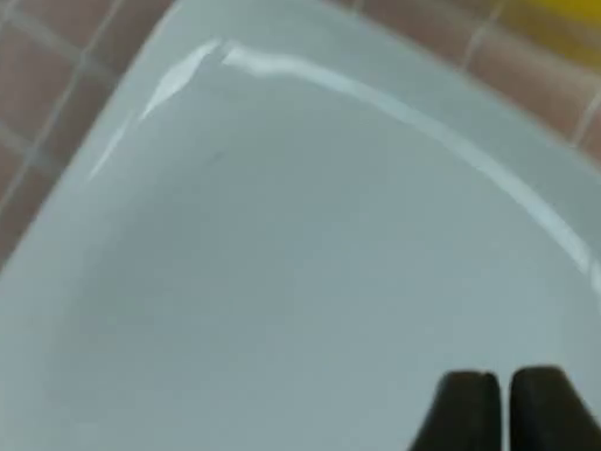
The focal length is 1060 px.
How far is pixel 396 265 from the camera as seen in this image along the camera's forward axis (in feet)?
1.134

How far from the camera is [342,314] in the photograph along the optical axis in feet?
1.156

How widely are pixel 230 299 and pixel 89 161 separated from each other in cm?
7.6

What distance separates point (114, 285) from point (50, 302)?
0.026m

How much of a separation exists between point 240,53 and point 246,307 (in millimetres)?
90

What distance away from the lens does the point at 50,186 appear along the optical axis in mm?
426

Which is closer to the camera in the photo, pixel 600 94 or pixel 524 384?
pixel 524 384

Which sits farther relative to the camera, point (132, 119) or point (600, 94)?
point (132, 119)

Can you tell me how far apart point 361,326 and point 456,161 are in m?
0.062

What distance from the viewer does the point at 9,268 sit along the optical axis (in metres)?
0.405

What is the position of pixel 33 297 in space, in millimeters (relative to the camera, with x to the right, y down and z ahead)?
(-96, 26, 406)

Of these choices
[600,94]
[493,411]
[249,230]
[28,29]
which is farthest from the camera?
[28,29]

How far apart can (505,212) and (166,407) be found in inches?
5.41

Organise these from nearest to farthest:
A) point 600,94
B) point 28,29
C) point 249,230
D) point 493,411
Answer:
1. point 493,411
2. point 600,94
3. point 249,230
4. point 28,29

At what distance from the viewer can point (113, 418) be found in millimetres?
387

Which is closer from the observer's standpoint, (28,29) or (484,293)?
(484,293)

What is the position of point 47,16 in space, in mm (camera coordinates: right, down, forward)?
(-100, -84, 443)

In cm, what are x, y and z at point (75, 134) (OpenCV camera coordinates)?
(-8.6, -3.5, 42.5)

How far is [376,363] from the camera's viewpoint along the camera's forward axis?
34.4cm

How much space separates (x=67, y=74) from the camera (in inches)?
17.03

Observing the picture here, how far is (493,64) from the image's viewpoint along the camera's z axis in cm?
34.6

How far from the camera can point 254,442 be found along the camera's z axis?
0.360 m

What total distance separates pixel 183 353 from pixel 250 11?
0.121 metres
